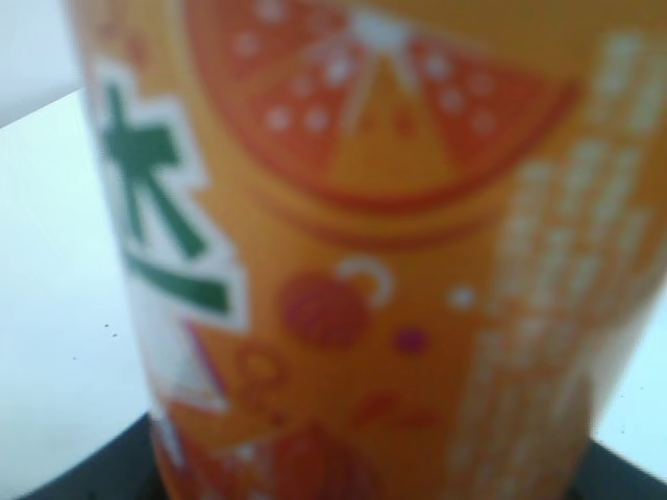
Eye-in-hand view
Relative to the camera, the spot at pixel (13, 241) sits at a depth of 30 cm.
From the lens, the spot at pixel (643, 420) is about 20 cm away.
Looking through the camera, the spot at pixel (81, 213) is about 33 cm away.
The camera sees the spot at pixel (24, 205) at a depth of 33 cm.
distance from the spot at pixel (649, 435) to the spot at pixel (24, 205) is roughly 36 cm
